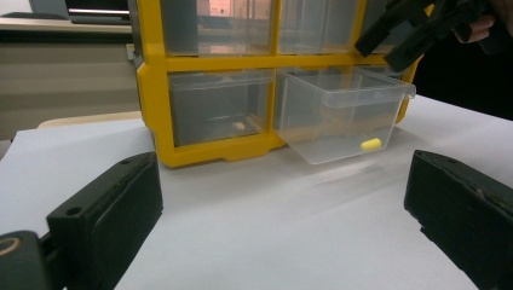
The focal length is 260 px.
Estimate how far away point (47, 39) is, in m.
1.27
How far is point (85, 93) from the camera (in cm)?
143.2
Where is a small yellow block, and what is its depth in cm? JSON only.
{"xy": [369, 145], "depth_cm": 29.9}
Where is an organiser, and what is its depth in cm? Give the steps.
Location: (229, 51)
Edges: (138, 83), (410, 83)
Span in the image = 410 - 138 = 272 px
Actual span ≈ 27.4 cm
Depth = focal length × actual span / span in the image = 260 × 27.4 / 272 = 26.2 cm
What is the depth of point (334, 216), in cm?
23.8
